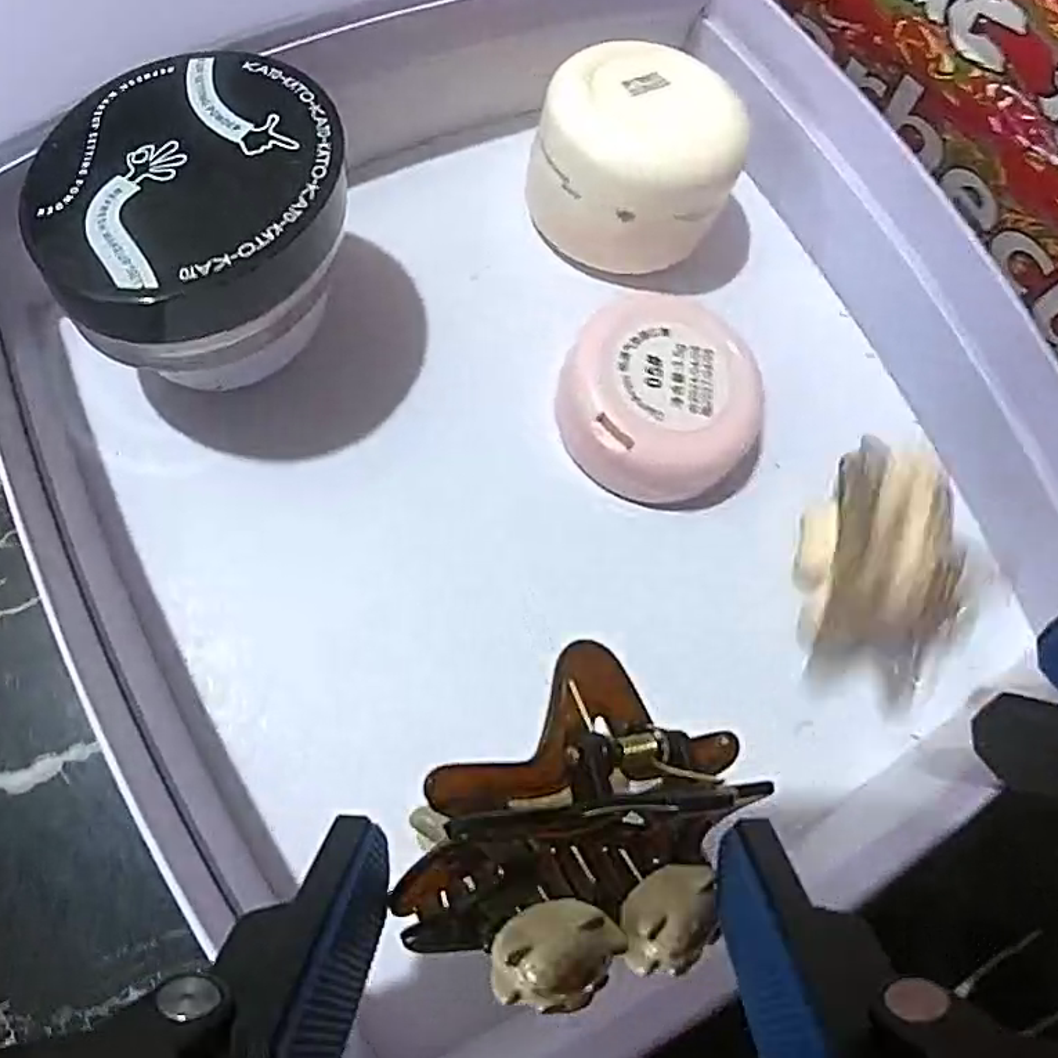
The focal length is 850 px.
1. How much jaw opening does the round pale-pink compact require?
1.9 inches
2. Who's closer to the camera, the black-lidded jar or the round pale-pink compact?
the black-lidded jar
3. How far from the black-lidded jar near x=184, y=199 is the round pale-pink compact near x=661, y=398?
4.4 inches
